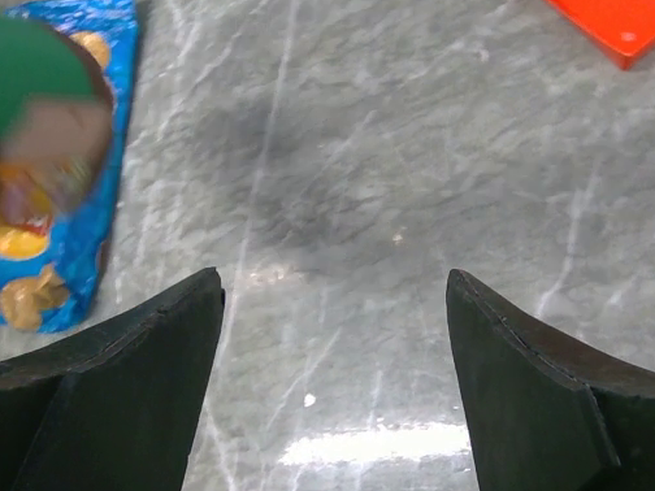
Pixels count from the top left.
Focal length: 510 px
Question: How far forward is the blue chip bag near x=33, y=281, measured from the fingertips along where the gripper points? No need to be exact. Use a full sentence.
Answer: Projected onto the approach axis, the distance from the fingertips to the blue chip bag comes to 159 millimetres.

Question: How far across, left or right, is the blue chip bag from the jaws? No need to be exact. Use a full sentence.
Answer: To be in line with the blue chip bag, the fingertips should slide 275 millimetres left.

